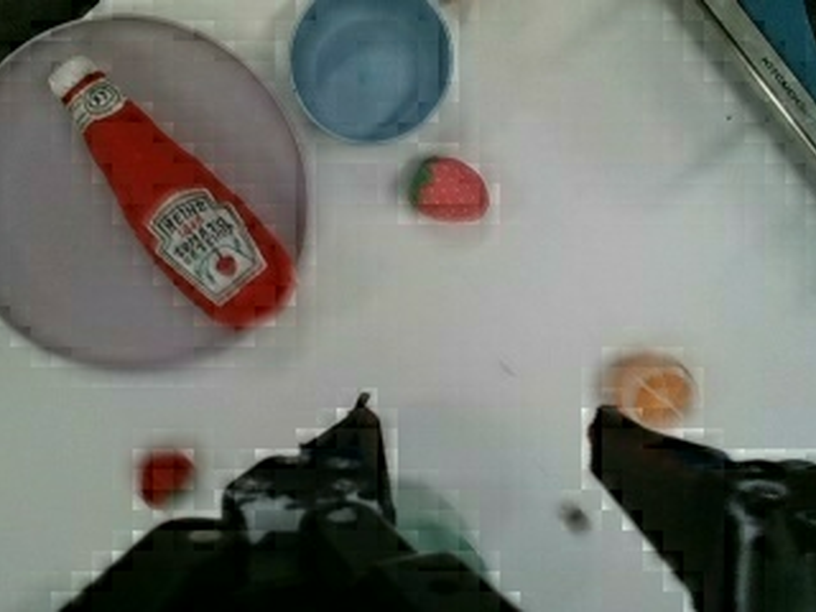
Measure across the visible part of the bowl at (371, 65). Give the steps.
True size ~ 10.8 cm
Edges: (291, 71), (450, 71)
Size in pixels = 450 - 291 = 159 px
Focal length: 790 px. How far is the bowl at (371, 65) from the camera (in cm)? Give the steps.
Depth = focal length * true size / size in pixels = 790 * 10.8 / 159 = 53.7 cm
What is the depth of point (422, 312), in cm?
55.6
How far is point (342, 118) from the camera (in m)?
0.547
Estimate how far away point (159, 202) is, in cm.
48.7
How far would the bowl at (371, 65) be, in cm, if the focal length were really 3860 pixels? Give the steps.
Depth = focal length * true size / size in pixels = 3860 * 10.8 / 159 = 262.2 cm
